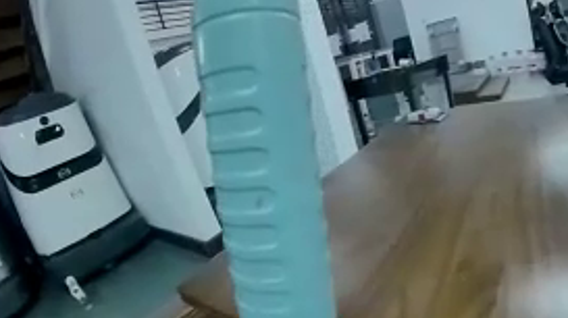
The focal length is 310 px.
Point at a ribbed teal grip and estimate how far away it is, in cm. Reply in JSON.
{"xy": [261, 146], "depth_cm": 7.5}
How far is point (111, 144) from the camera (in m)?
1.724
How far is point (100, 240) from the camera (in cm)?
159.7
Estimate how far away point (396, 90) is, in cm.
201.5
